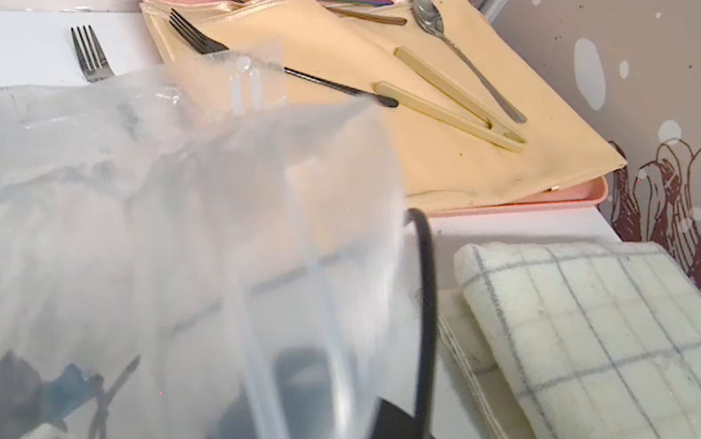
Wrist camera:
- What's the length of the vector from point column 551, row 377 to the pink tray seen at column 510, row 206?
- roughly 19 cm
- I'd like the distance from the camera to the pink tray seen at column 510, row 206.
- roughly 56 cm
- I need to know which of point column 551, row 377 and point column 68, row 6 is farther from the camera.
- point column 68, row 6
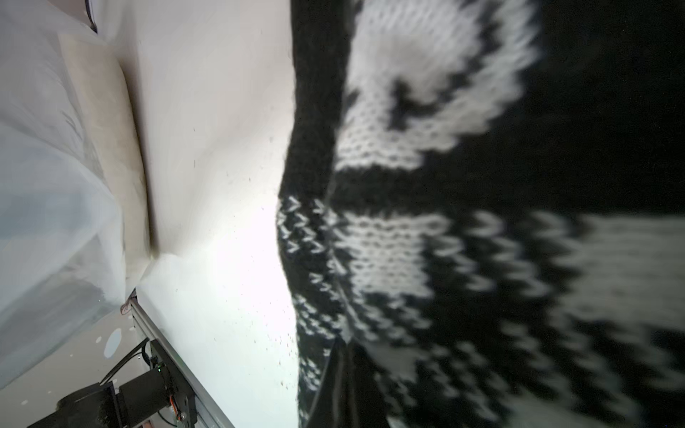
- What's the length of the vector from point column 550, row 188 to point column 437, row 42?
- roughly 4 cm
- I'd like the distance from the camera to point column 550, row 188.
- roughly 5 cm
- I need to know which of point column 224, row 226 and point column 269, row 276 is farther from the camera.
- point column 224, row 226
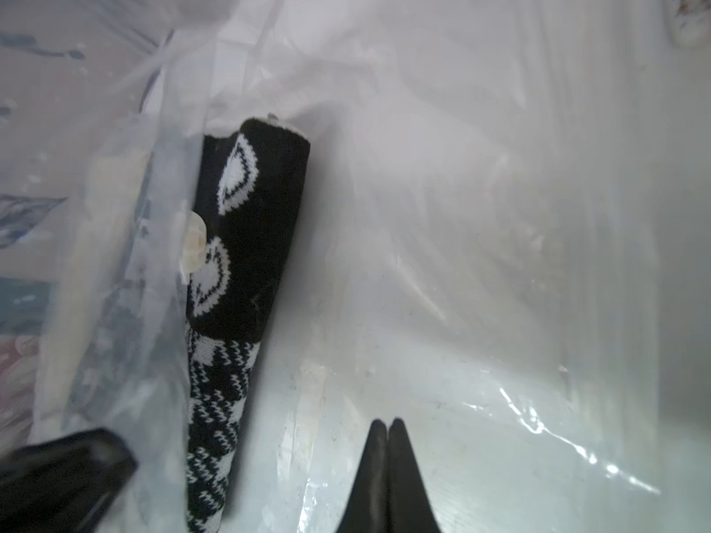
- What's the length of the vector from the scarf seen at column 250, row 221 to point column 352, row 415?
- roughly 15 cm
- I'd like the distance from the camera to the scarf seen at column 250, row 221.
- roughly 23 cm
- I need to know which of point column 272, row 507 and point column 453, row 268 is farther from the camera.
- point column 272, row 507
